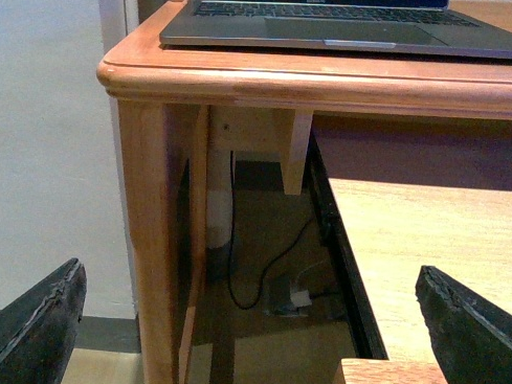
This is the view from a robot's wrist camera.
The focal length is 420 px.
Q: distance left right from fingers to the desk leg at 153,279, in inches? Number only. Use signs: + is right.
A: -3
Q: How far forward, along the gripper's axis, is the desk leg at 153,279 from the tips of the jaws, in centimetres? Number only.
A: 24
